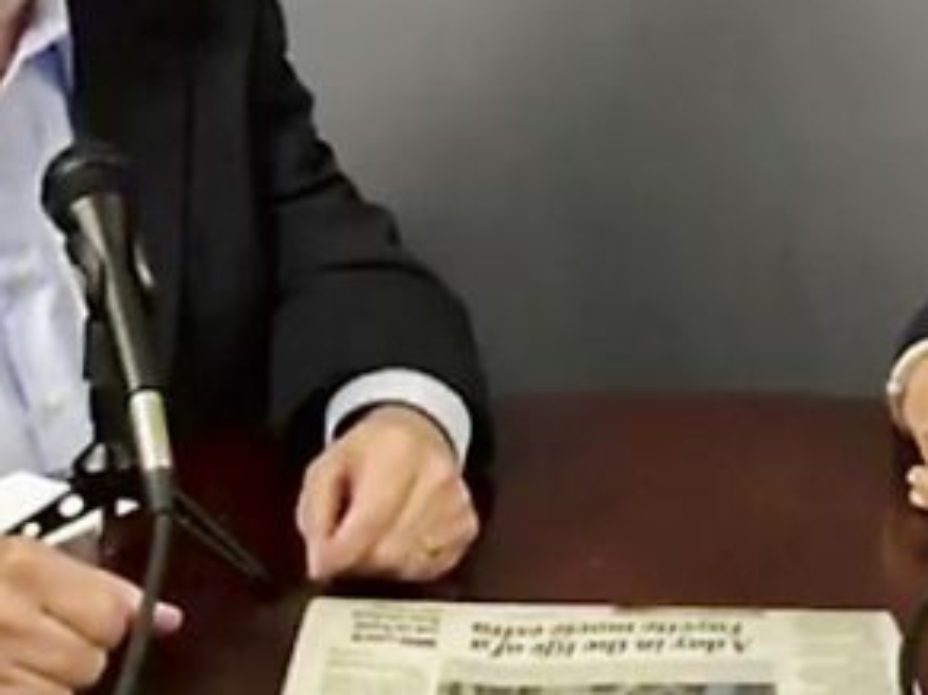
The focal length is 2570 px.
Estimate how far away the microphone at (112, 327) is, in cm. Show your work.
Edges: (96, 144), (154, 512)
Physical size across the view ≈ 19.9 cm
Size in pixels = √((154 − 96)² + (512 − 144)²) = 373 px
Distance = focal length × physical size / size in pixels = 2570 × 19.9 / 373 = 137.1 cm
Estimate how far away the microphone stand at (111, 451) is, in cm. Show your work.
Edges: (38, 507), (268, 590)
Physical size across the view ≈ 15.6 cm
Size in pixels = √((268 − 38)² + (590 − 507)²) = 245 px
Distance = focal length × physical size / size in pixels = 2570 × 15.6 / 245 = 163.6 cm
